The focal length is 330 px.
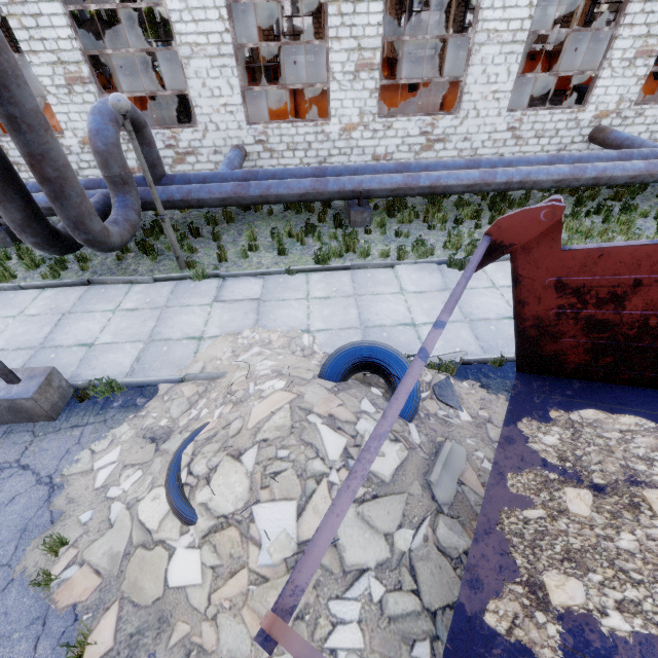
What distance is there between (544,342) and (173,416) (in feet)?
15.7

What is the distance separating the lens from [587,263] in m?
2.56

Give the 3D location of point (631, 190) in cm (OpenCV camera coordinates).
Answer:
(932, -426, 1012)

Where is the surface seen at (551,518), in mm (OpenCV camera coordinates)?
(1554, 1324, 2297)

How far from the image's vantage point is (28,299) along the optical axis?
722 centimetres

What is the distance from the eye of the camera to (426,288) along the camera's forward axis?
703 centimetres

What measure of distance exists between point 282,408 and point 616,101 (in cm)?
1571

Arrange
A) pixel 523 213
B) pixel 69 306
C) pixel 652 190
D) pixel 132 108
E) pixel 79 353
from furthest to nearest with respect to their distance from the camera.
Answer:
pixel 652 190, pixel 132 108, pixel 69 306, pixel 79 353, pixel 523 213

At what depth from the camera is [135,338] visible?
617cm

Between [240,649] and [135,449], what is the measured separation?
8.84 feet

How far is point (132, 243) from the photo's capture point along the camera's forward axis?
9.03 metres

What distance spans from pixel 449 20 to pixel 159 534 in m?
32.7

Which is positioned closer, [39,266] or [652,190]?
[39,266]

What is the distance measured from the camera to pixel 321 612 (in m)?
2.79

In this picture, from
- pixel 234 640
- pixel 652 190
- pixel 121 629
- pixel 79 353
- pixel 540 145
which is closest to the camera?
pixel 234 640

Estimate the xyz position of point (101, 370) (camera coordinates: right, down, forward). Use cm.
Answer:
(-384, 70, 555)

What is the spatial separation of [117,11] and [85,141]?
18444 mm

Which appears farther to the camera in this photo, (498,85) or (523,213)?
(498,85)

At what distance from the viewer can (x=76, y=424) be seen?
4844 millimetres

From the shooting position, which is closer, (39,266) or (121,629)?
(121,629)

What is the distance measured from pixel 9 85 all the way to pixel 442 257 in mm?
8152

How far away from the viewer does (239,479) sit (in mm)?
3213

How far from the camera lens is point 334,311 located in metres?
6.58
